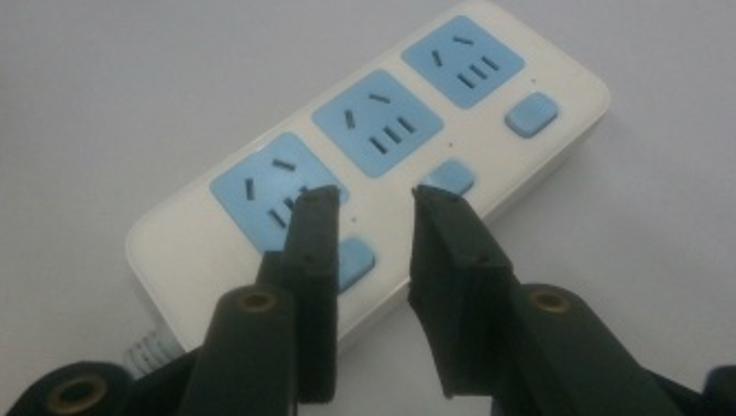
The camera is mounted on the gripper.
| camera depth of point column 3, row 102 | 20 cm |
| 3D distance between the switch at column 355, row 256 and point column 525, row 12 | 16 cm |
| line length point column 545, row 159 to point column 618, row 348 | 11 cm |
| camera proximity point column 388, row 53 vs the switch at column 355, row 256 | The switch at column 355, row 256 |
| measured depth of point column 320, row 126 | 16 cm |
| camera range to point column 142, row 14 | 22 cm |
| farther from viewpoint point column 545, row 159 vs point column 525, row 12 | Point column 525, row 12 |
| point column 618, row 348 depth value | 6 cm |
